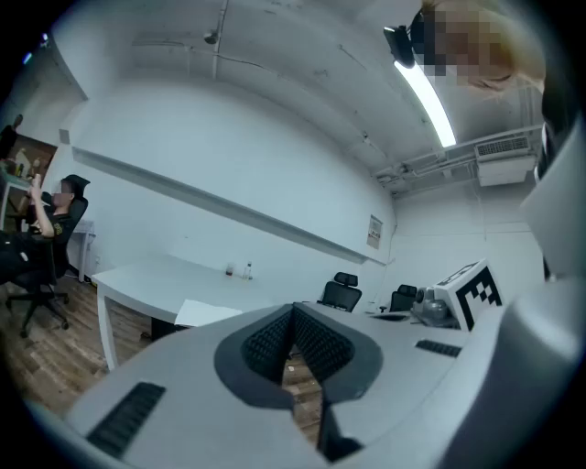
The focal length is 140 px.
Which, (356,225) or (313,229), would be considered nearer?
(313,229)

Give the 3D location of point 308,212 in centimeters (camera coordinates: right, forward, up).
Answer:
(20.6, 167.3, 27.8)

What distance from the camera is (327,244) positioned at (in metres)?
1.955

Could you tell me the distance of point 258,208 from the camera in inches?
55.96

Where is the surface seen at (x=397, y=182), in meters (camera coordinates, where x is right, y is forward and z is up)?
(2.100, 2.247, 1.045)

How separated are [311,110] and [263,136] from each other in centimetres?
85.3

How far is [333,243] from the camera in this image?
6.182 ft

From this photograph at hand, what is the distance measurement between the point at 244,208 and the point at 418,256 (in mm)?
2935

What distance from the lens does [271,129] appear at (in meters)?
1.495

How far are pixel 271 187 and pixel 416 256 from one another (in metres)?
2.708

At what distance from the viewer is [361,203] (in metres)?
2.120

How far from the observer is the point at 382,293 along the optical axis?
2298 mm

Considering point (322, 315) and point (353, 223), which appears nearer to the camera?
point (322, 315)

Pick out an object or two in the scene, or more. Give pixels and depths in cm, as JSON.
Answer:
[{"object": "notebook", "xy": [210, 313], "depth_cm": 53.2}]

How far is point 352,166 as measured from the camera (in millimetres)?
2093

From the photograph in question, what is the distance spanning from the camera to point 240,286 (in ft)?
3.573

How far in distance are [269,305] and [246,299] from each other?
16.0 cm
